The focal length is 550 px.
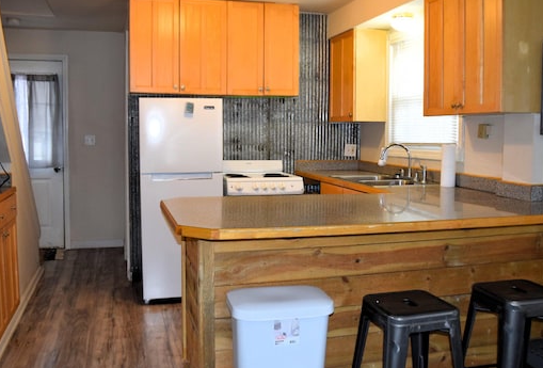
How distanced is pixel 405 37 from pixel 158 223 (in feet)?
8.07

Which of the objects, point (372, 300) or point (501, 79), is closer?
point (372, 300)

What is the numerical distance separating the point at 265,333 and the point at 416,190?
177 cm

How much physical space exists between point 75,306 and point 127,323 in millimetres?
595

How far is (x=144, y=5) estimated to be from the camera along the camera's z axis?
14.3ft

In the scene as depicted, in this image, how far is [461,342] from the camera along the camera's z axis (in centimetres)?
219

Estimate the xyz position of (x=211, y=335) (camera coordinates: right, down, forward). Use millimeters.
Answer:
(-249, 633, 2330)

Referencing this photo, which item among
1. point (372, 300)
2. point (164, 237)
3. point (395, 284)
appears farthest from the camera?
point (164, 237)

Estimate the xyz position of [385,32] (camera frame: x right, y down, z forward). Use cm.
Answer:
(97, -129, 463)

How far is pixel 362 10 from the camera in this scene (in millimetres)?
4353

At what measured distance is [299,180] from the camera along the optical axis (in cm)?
450

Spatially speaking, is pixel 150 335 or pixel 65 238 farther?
pixel 65 238

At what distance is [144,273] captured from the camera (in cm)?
423

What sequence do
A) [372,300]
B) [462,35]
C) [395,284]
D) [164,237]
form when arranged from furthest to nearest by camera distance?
[164,237] > [462,35] > [395,284] > [372,300]

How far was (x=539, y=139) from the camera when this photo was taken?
289cm

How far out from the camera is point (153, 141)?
4.20m

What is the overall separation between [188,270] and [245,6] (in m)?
2.64

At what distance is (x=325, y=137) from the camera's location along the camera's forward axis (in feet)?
17.1

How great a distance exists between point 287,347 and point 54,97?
4.90 meters

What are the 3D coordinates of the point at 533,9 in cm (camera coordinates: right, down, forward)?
(138, -92, 282)

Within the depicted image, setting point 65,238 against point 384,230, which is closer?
point 384,230

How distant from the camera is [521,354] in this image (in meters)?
2.20

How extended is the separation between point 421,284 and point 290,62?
2717 mm
